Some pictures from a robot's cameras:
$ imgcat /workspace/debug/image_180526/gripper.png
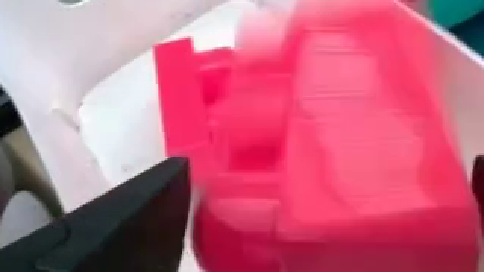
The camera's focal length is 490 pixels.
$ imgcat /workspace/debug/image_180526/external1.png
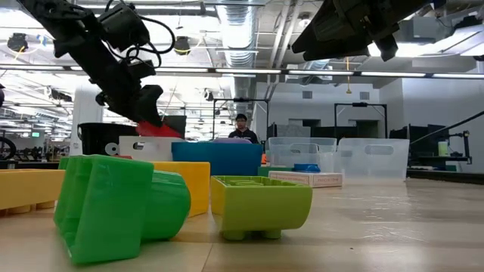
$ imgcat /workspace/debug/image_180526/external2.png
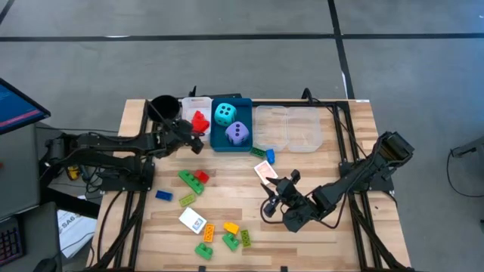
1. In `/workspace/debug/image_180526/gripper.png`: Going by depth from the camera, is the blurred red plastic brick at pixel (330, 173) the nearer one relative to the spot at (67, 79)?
yes
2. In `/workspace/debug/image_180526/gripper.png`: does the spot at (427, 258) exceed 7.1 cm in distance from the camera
yes
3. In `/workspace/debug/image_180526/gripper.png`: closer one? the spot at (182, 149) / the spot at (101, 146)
It's the spot at (182, 149).
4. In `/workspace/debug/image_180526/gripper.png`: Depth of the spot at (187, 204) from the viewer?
Maybe 10.5 cm.
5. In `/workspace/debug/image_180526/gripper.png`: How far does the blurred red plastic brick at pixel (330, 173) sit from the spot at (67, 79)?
The distance is about 19.3 cm.
